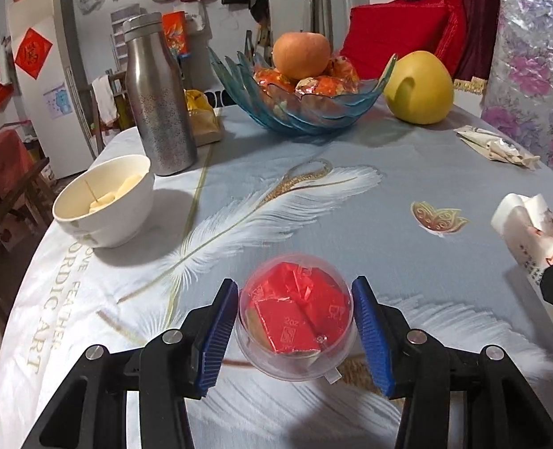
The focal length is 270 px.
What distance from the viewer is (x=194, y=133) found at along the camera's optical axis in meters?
0.38

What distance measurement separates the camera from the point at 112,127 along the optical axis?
1632 millimetres

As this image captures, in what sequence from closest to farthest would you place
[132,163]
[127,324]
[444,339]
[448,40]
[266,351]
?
[266,351]
[444,339]
[127,324]
[132,163]
[448,40]

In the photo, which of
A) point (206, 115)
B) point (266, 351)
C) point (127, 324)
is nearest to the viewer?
point (266, 351)

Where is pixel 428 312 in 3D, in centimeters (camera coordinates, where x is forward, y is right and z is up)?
(16.6, 10.7, -6.4)

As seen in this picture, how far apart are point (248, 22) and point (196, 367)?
7.794 feet

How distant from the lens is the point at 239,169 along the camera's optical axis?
33.3cm

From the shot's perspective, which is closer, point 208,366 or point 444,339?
point 208,366

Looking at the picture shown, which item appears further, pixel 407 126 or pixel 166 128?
pixel 407 126

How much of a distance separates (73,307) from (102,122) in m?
1.95

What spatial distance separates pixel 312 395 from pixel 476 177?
32.0 centimetres

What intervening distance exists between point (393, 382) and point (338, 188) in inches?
9.33

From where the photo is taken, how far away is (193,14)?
5.148ft

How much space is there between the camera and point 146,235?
0.25m

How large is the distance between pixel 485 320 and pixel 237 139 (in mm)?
389

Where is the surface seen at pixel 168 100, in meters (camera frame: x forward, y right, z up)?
(0.292, -0.135, 0.149)

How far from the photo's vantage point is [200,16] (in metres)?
1.59

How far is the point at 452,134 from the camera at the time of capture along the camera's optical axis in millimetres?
377

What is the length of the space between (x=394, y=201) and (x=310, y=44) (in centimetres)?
23.6

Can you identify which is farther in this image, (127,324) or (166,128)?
(166,128)

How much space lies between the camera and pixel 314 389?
14.0 cm

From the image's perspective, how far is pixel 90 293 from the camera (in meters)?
0.20

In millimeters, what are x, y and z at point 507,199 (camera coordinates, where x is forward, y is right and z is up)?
(110, 126, 13)
